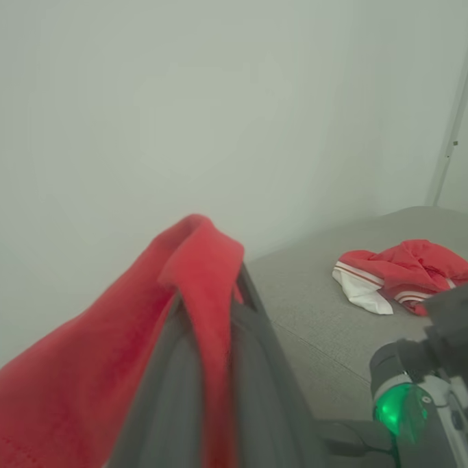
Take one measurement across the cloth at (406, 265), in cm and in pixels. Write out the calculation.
True size: about 11.2 cm
Edges: (406, 240), (406, 308)
Size in the image = 308 - 240 = 68 px
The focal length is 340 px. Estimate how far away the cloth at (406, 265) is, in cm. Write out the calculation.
Depth = focal length * true size / size in the image = 340 * 11.2 / 68 = 56.0 cm
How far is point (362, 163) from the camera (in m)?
1.213
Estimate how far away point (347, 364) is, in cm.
46.1
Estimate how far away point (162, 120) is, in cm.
62.5
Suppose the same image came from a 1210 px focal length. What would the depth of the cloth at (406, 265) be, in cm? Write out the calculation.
Depth = focal length * true size / size in the image = 1210 * 11.2 / 68 = 199.3 cm
